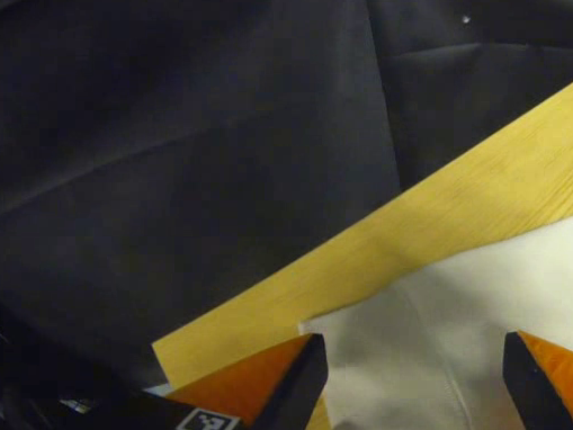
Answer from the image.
**Question:** If I'm looking through this camera, how far away is pixel [280, 181]? Answer in inches.
**Answer:** 23.3 in

**Question:** What distance separates pixel [498, 341] from the camera? Answer in inches.
**Answer:** 5.8 in

**Question:** How long would a straight line from pixel [175, 411] to pixel [392, 403] be? Answer in inches.
**Answer:** 4.2 in

**Question:** From this vantage point, how far off is pixel [189, 51]? Answer in inches.
**Answer:** 17.4 in

**Question:** how far is pixel [498, 341] from pixel [143, 61] in real life
Answer in inches.
**Answer:** 20.4 in

**Question:** For this image, determine the depth of pixel [143, 61]. Answer in inches.
**Answer:** 17.0 in

**Question:** Which of the two, pixel [175, 411] or pixel [392, 403], is further from the camera?
**Answer:** pixel [392, 403]

